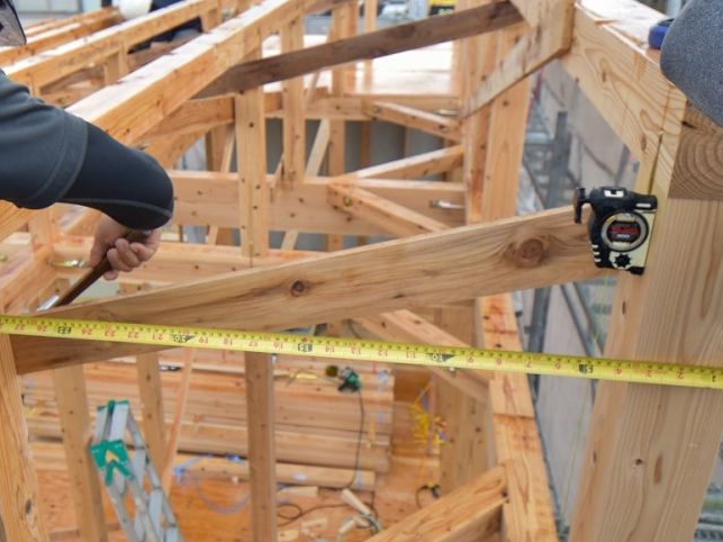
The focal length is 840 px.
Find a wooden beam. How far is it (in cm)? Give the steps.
Pixel: (346, 285)
Edge pixels: (15, 345), (585, 240)
Apparent size = sqrt((585 - 15)**2 + (345 - 240)**2) = 580 px
Actual size ~ 62.9 cm
Depth = focal length * actual size / apparent size = 840 * 62.9 / 580 = 91.1 cm
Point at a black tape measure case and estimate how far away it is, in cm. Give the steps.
Pixel: (617, 227)
Edge pixels: (602, 188), (638, 273)
Apparent size = sqrt((638 - 602)**2 + (273 - 188)**2) = 92 px
Actual size ~ 8.7 cm
Depth = focal length * actual size / apparent size = 840 * 8.7 / 92 = 79.4 cm
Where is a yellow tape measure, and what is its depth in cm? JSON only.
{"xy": [334, 350], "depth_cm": 95.0}
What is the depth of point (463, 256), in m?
0.88
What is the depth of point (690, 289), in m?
0.78
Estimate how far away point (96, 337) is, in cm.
95.5
